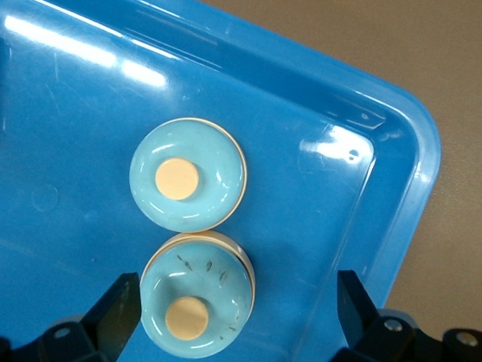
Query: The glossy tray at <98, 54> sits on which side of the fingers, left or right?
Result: Left for the glossy tray at <98, 54>.
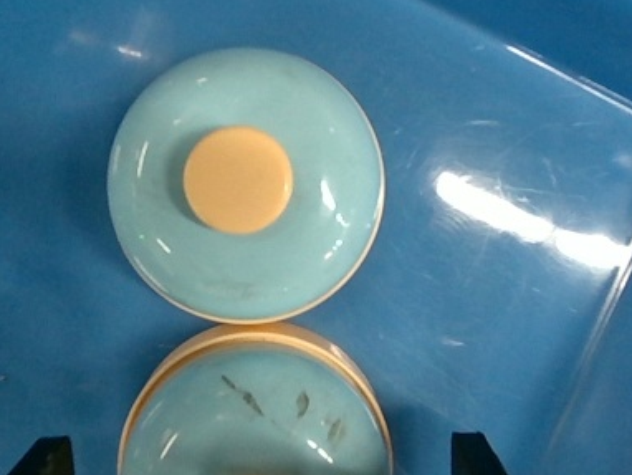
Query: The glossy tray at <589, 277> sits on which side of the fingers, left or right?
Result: Right for the glossy tray at <589, 277>.
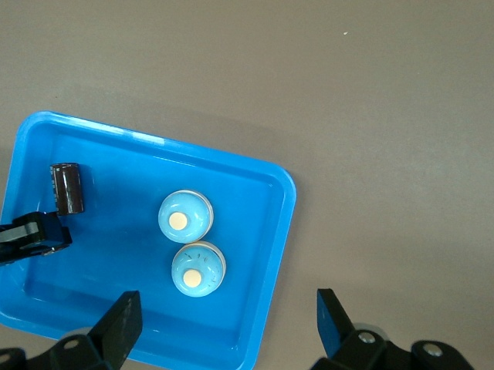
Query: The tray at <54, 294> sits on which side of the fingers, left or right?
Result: Left for the tray at <54, 294>.
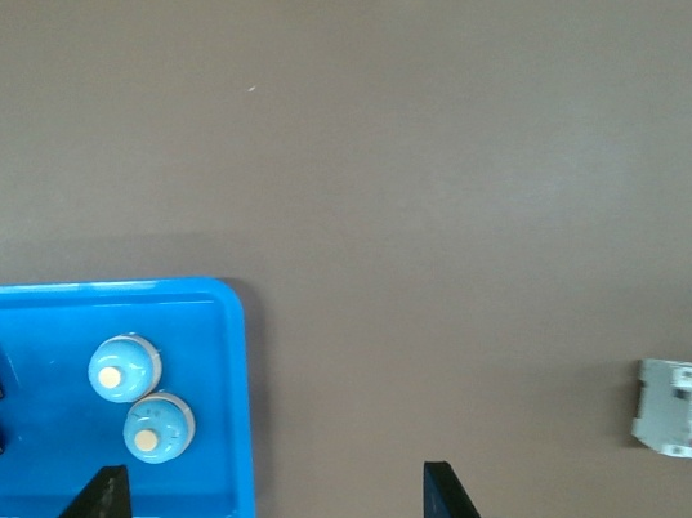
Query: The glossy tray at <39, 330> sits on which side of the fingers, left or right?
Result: Left for the glossy tray at <39, 330>.
